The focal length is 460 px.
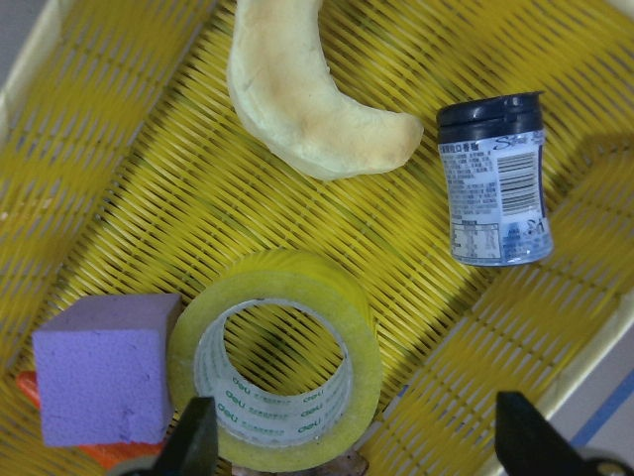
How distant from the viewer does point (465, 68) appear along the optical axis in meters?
0.246

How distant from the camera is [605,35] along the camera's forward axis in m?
0.200

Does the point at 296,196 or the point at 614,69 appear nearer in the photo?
the point at 614,69

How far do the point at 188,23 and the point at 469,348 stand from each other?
0.772 feet

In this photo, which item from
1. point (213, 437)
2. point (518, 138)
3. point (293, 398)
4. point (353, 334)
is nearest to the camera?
point (213, 437)

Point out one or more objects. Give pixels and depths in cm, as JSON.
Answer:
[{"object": "yellow tray", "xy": [130, 148], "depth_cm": 26.2}, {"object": "tape", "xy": [292, 269], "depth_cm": 23.3}]

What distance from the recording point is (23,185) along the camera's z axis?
226 millimetres

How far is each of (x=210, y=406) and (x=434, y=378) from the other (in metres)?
0.171

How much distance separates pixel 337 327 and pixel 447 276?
0.272 ft

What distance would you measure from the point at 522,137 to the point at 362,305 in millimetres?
111

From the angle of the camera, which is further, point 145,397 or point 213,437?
point 145,397

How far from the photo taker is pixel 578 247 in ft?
0.774

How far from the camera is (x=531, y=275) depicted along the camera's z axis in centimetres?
25.1

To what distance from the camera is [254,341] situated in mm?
285

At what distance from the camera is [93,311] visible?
0.246 meters

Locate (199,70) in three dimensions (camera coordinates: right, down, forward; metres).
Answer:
(-0.066, -0.093, 0.254)

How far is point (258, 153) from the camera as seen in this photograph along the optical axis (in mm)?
263

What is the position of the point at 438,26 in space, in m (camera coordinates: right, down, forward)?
(0.063, -0.111, 0.240)
